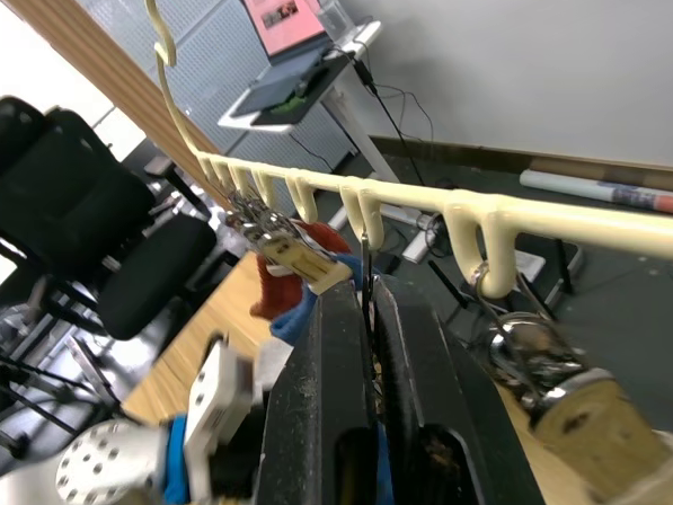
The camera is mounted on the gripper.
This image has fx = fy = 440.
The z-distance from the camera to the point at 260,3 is 51.0 in.
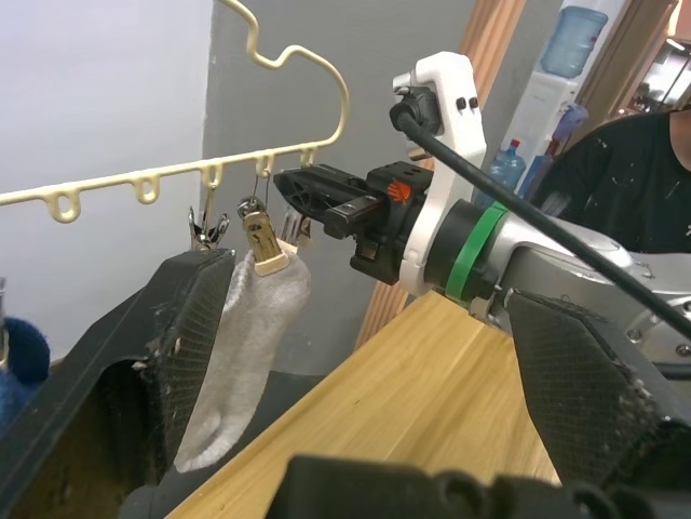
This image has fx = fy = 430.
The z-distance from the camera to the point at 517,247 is 7.6 in.
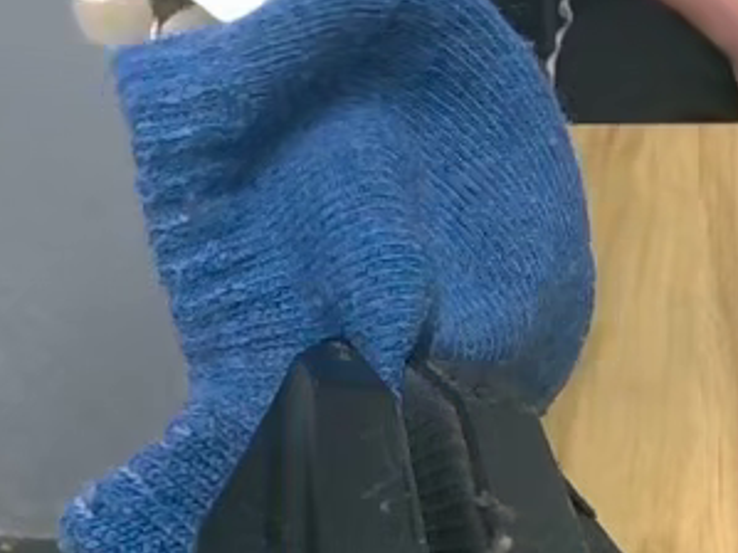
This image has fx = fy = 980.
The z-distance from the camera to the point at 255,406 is 4.2 in.
